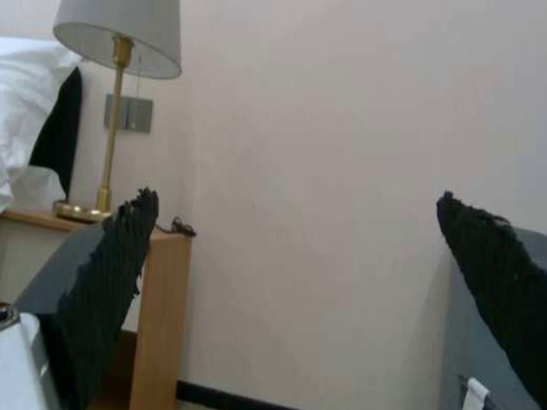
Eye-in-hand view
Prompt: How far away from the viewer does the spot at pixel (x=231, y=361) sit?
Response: 1.086 m

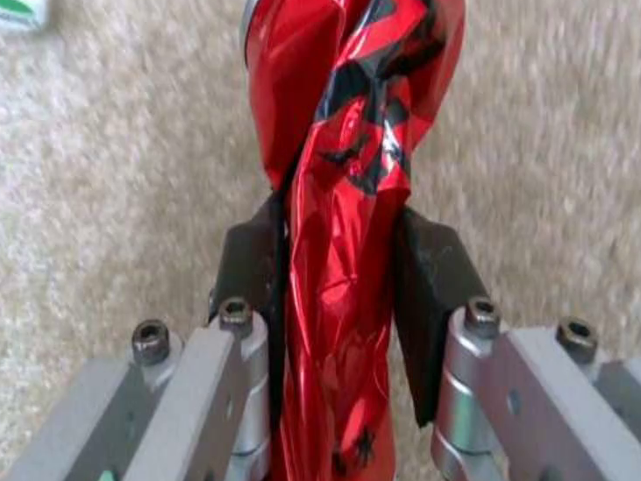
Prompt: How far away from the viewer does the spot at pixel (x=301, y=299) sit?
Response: 0.101 m

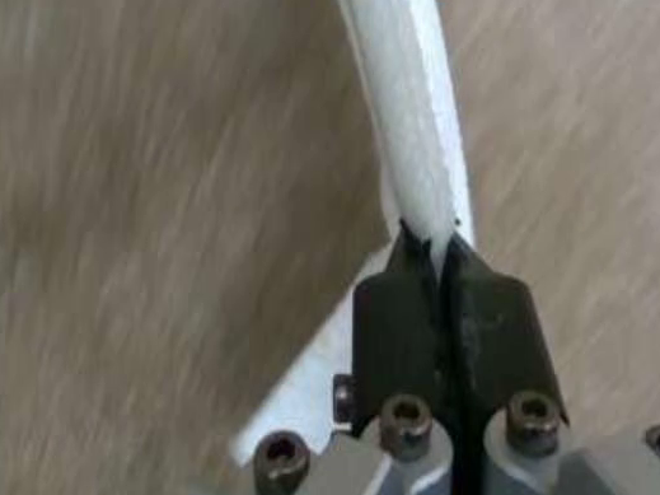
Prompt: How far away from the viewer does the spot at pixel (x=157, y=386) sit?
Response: 0.170 m

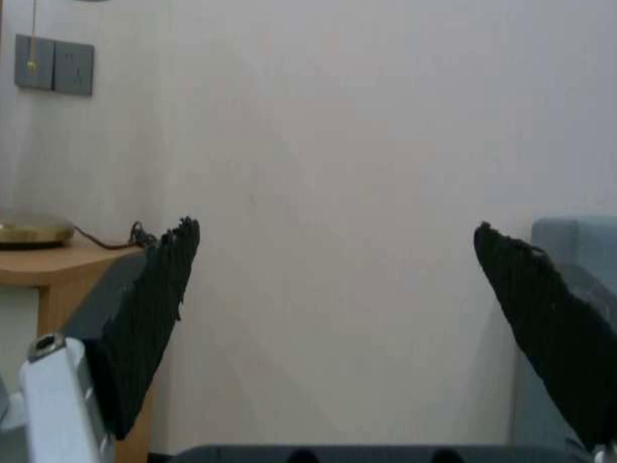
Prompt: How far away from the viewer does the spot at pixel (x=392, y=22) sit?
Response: 0.738 m

